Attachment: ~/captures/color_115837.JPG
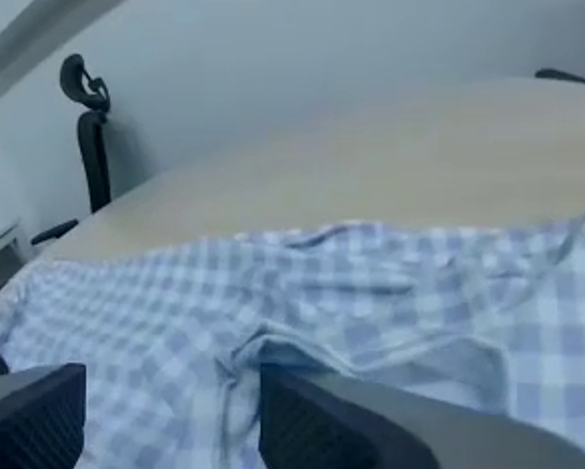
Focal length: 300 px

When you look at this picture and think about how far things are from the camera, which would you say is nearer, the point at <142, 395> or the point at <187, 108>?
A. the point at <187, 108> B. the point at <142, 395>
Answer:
B.
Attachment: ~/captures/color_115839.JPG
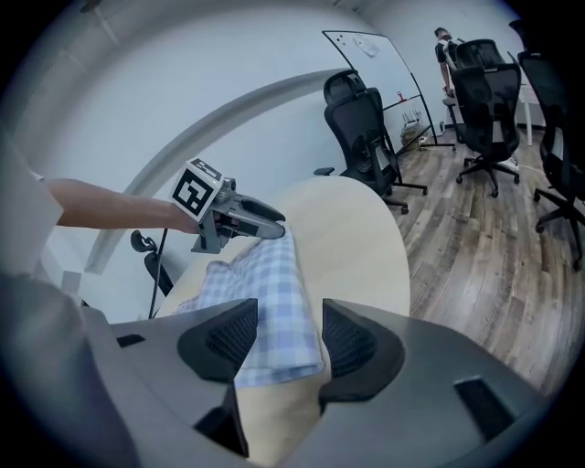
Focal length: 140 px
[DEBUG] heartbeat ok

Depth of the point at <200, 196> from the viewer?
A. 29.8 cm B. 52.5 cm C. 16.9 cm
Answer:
C.
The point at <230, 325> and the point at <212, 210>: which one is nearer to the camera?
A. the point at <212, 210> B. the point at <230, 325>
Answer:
B.
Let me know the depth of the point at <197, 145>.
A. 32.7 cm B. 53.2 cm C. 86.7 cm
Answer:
C.
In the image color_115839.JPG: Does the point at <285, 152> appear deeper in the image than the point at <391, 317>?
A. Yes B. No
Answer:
A.
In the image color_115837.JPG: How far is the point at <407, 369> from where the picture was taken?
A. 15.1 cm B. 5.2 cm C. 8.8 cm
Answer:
A.
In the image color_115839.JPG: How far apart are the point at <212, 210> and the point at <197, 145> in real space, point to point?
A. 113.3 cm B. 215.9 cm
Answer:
A.
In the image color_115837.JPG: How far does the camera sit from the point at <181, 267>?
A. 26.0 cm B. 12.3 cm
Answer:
A.
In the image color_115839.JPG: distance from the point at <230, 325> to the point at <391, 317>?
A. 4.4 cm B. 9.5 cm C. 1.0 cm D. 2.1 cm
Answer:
B.
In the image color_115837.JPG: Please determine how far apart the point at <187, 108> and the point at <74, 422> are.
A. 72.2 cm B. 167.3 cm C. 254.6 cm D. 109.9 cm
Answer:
D.
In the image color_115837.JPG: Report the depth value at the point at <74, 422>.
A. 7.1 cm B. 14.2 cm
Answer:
A.
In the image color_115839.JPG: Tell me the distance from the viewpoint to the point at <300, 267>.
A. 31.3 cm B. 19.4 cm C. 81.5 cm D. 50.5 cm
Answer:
B.
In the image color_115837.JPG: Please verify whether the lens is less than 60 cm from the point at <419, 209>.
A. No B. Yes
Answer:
B.
